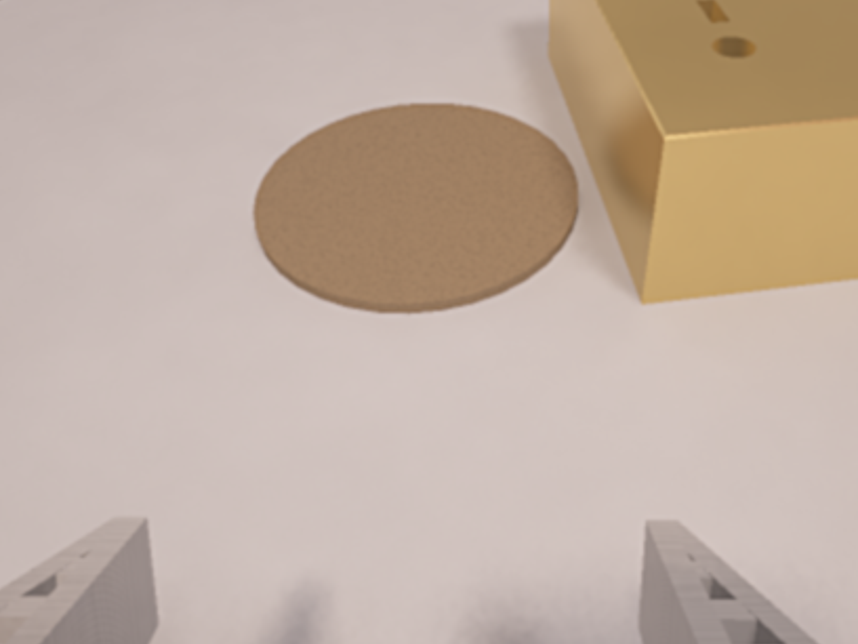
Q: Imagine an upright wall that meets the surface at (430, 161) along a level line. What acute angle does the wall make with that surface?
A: About 90 deg.
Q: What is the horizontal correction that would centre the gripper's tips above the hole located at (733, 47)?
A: About 171 millimetres.
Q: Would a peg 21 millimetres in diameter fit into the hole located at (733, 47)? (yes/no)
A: No.
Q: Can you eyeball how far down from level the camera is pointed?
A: About 46 deg.
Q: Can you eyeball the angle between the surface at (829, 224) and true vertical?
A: About 0 deg.
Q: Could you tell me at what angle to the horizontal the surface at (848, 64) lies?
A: About 0 deg.
